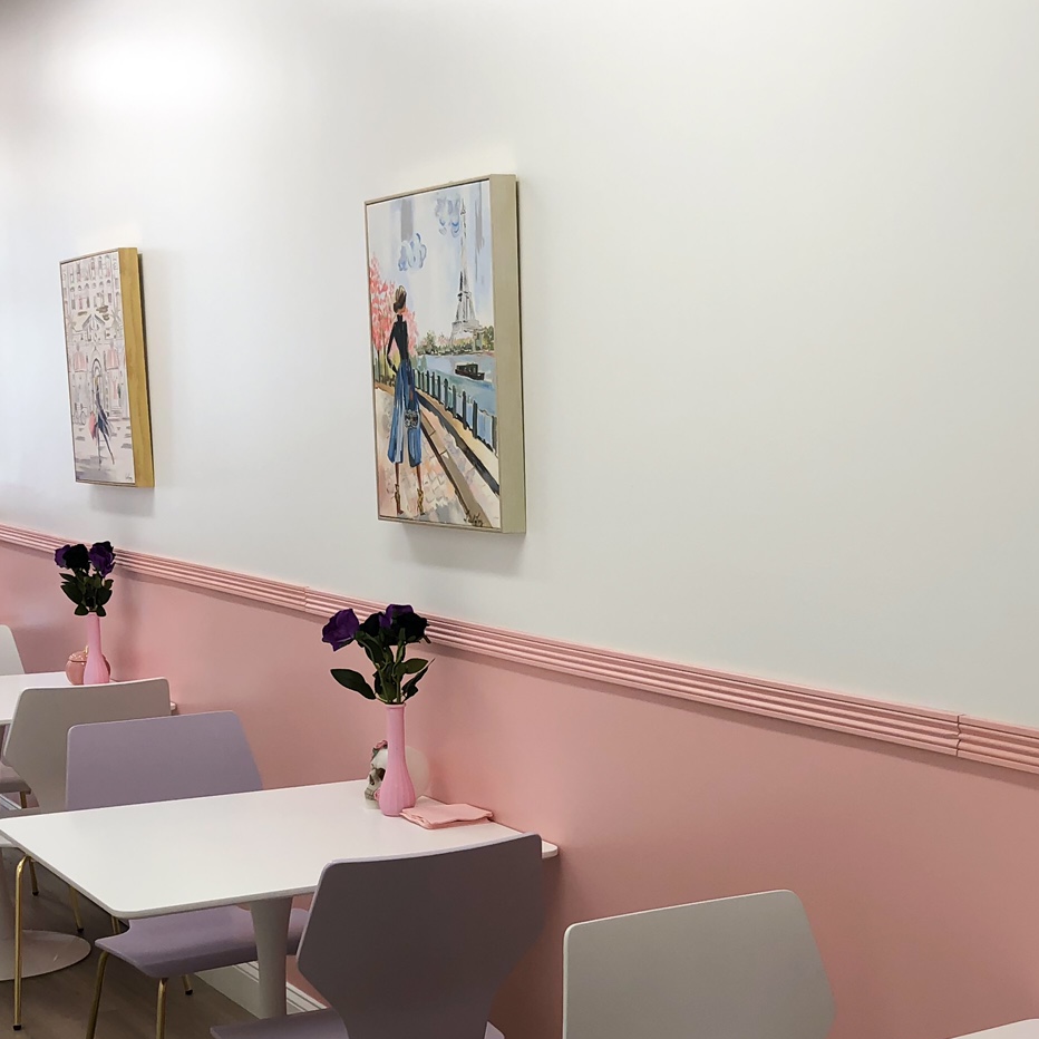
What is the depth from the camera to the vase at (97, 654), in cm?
506.7
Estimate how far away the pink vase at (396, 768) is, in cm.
351.2
